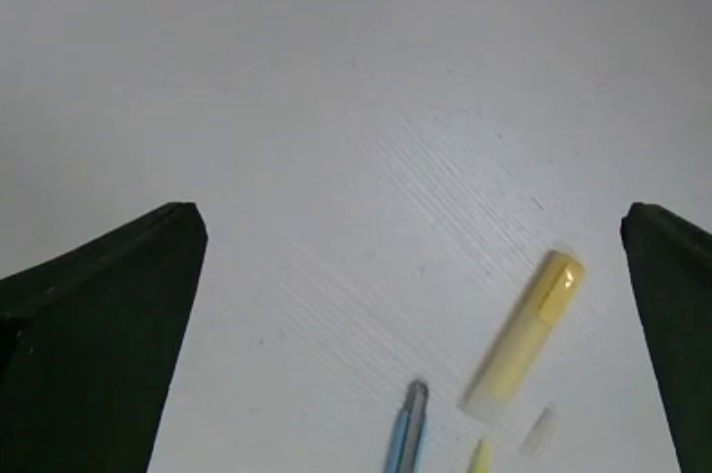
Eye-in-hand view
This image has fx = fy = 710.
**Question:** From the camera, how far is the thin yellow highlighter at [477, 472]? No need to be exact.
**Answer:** 0.45 m

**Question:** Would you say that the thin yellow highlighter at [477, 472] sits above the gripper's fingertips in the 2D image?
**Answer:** no

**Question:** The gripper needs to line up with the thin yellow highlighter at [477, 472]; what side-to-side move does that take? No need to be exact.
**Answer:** 0.03 m right

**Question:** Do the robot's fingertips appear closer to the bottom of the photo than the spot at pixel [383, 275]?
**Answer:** no

